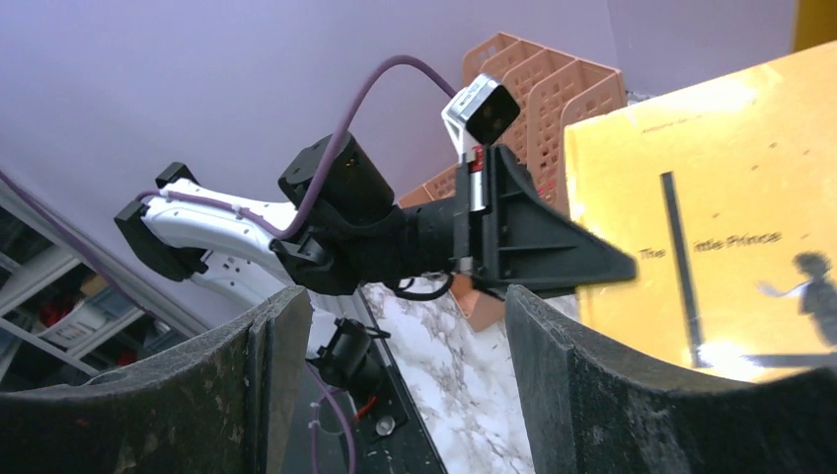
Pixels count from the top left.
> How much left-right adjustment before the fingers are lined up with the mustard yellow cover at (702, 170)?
16.1 cm right.
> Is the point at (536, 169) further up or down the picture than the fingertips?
Up.
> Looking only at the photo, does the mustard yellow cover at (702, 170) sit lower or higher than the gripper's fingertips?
Higher.
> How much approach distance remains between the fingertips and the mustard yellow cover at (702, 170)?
9.8 cm.
